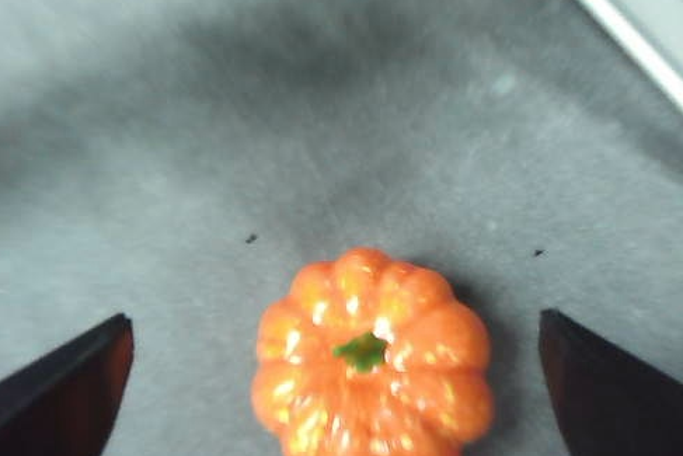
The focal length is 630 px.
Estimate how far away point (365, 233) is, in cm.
27.2
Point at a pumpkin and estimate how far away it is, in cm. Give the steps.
Position in the image: (372, 371)
Opposite edges: (281, 299), (459, 453)
Size in the image = sqrt((459 - 281)^2 + (453 - 299)^2) = 235 px
Real size: about 7.7 cm
Distance = focal length * real size / size in the image = 630 * 7.7 / 235 = 20.6 cm
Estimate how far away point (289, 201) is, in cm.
28.2
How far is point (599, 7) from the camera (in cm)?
26.7
